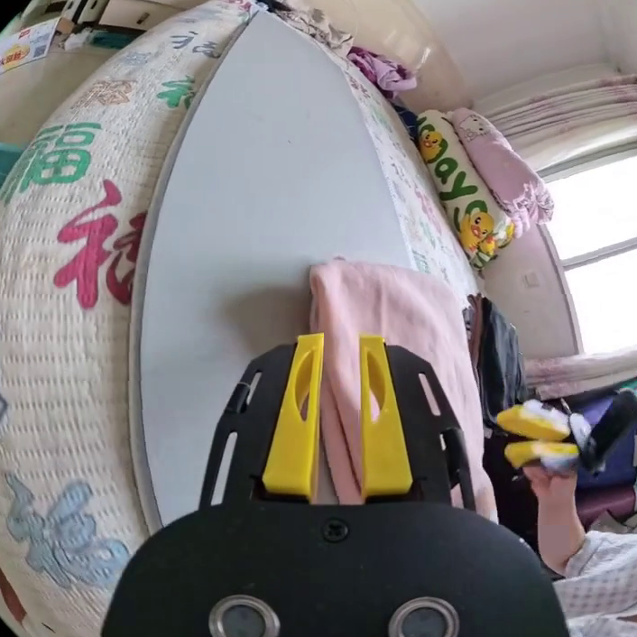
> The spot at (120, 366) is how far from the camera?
about 11.4 cm
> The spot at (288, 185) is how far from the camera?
about 24.2 cm
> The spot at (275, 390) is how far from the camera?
about 8.9 cm
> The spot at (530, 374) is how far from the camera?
about 93.8 cm
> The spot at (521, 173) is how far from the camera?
about 69.5 cm
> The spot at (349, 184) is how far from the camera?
about 34.1 cm
